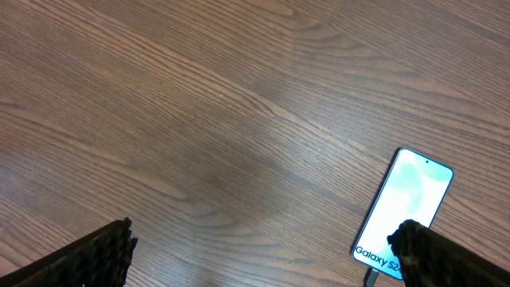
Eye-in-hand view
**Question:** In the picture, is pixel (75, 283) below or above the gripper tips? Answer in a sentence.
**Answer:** Pixel (75, 283) appears below the gripper tips in the picture.

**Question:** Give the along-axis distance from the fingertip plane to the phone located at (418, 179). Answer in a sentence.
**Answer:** In the gripper's forward direction, the gap from the tips to the phone located at (418, 179) measures 206 mm.

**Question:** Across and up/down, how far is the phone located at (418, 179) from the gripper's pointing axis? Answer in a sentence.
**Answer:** In the gripper frame, pointing the fingers straight at the phone located at (418, 179) calls for a shift of 209 mm right and 113 mm down.

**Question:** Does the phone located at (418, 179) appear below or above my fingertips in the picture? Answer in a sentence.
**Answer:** In the picture, the phone located at (418, 179) is above the fingertips.

